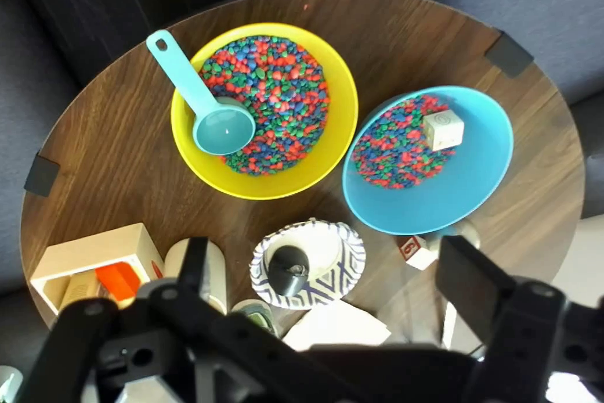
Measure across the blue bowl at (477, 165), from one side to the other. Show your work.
Actual size ≈ 15.6 cm
Opposite edges: (406, 94), (449, 225)
Size in pixels = √((449 - 406)² + (225 - 94)²) = 138 px
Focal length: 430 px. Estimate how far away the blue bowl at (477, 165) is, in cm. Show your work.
Depth = focal length · actual size / size in pixels = 430 · 15.6 / 138 = 48.6 cm
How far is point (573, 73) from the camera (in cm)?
109.0
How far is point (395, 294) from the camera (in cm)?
63.8
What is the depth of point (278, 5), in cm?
39.7
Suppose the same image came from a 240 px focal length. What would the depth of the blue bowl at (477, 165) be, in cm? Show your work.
Depth = focal length · actual size / size in pixels = 240 · 15.6 / 138 = 27.1 cm
